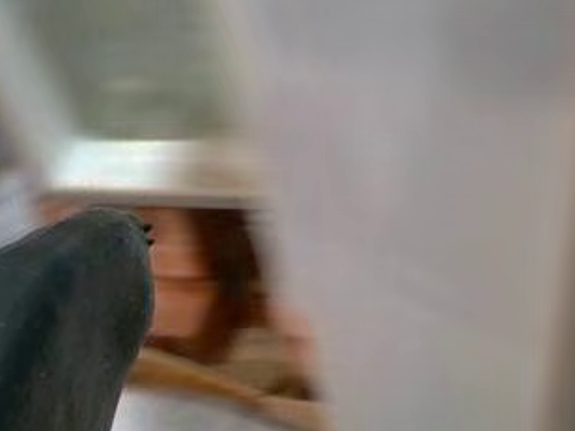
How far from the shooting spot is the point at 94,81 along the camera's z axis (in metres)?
0.898

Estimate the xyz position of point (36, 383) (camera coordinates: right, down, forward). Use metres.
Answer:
(-0.022, 0.015, 0.068)

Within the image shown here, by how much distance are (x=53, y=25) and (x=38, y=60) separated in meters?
0.044

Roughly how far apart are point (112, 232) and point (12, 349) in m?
0.026

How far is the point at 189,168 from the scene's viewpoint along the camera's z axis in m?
0.893

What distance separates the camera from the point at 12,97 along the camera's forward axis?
84.5 centimetres

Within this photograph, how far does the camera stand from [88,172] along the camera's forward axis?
0.917 m

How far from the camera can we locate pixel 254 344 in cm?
98.4

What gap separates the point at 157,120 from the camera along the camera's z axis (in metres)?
0.919

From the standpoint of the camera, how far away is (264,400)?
2.914ft

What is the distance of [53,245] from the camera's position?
0.265 feet

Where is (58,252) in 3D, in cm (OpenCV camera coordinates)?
(-2.3, 0.4, 7.9)

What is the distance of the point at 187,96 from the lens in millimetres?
887

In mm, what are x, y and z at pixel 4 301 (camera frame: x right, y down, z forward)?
(-25, 8, 71)
